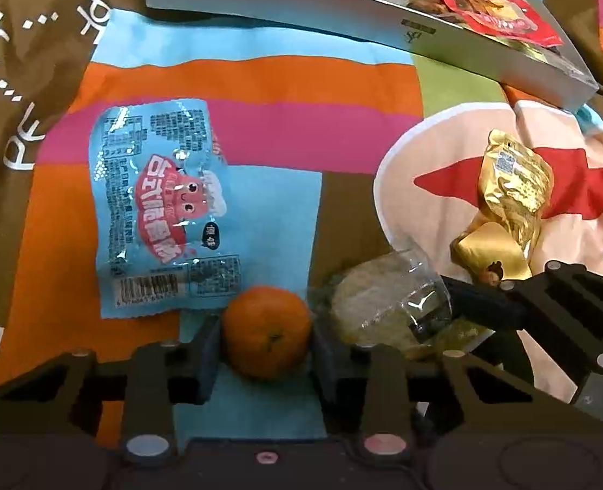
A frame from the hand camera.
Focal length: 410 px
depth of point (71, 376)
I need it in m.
Approximately 0.078 meters.
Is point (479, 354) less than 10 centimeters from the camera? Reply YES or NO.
NO.
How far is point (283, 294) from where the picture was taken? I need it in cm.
The camera is 14.7 centimeters from point (283, 294).
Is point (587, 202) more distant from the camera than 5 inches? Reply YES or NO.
YES.
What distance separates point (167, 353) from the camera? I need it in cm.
Roughly 10.0 centimeters from the viewpoint.
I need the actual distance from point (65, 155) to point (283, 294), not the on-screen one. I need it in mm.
Best guess: 117 millimeters.
